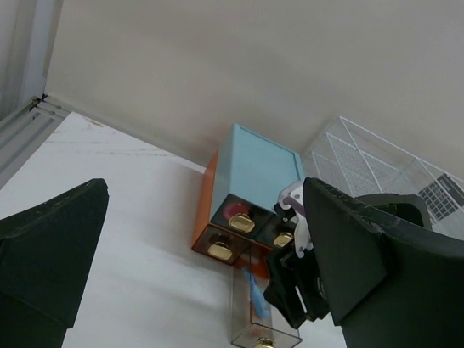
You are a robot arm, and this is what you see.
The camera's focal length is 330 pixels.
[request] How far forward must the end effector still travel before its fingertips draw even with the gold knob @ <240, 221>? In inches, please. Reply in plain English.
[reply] Ignoring sideways offset, the gold knob @ <240, 221> is ahead of the fingertips along the tool axis by 6.0 in.
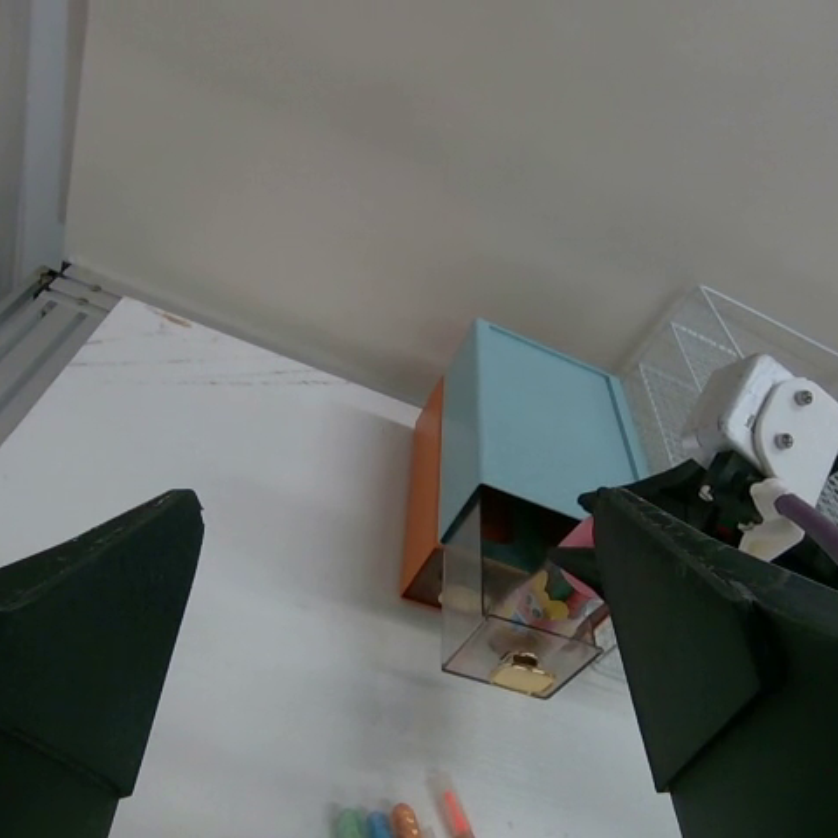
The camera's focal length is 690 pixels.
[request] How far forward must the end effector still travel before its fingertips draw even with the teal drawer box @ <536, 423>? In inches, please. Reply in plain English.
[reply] Ignoring sideways offset, the teal drawer box @ <536, 423> is ahead of the fingertips along the tool axis by 10.7 in.
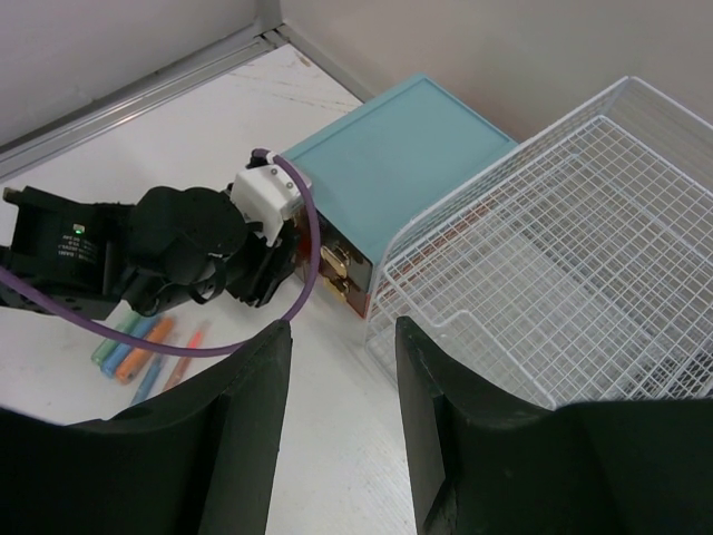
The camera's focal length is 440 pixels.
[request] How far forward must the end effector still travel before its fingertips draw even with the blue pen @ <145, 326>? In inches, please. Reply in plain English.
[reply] Ignoring sideways offset, the blue pen @ <145, 326> is ahead of the fingertips along the tool axis by 7.7 in.
